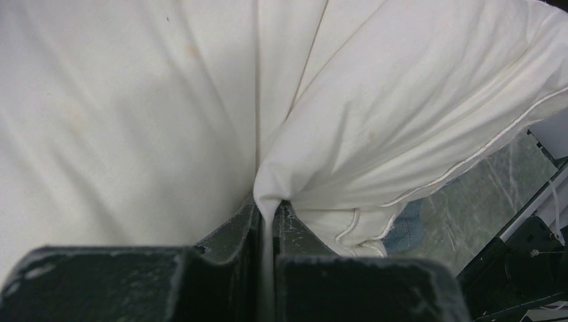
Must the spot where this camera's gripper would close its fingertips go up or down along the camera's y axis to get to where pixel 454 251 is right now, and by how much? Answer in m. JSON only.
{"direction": "down", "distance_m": 0.102}

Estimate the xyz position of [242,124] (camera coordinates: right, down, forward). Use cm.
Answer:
(-2.2, -2.1, 16.1)

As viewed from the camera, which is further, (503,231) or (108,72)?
(503,231)

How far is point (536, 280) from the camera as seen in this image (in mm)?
349

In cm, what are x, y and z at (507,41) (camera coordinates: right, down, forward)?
(13.3, -7.2, 17.0)

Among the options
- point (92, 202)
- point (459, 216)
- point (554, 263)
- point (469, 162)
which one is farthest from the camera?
point (459, 216)

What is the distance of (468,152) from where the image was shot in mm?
175

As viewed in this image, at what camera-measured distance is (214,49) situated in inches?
6.20

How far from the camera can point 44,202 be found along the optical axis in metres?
0.144

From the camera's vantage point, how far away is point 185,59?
15.6cm

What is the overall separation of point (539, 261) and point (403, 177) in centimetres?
32.3

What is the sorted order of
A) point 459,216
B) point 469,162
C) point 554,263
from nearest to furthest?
point 469,162 < point 554,263 < point 459,216

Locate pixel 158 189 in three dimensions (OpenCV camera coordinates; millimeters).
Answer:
(-65, 14, 151)

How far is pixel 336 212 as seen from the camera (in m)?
0.165

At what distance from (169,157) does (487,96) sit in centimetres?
18.5

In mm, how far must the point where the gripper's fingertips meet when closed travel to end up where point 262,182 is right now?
27

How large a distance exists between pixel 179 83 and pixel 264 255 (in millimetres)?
108

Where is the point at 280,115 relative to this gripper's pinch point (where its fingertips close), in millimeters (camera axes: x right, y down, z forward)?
(5, -43, 10)

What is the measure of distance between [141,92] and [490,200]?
0.490 meters

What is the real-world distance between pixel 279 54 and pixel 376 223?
0.114m

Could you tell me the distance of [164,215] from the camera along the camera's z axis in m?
0.151

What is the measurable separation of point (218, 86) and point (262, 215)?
0.277ft

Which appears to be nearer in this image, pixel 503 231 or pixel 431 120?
pixel 431 120

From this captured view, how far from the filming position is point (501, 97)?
0.171m

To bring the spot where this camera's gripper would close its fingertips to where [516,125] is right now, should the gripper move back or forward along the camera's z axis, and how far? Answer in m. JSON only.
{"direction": "forward", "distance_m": 0.031}

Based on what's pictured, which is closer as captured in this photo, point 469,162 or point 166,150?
point 166,150

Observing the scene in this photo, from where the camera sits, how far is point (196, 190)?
153 mm
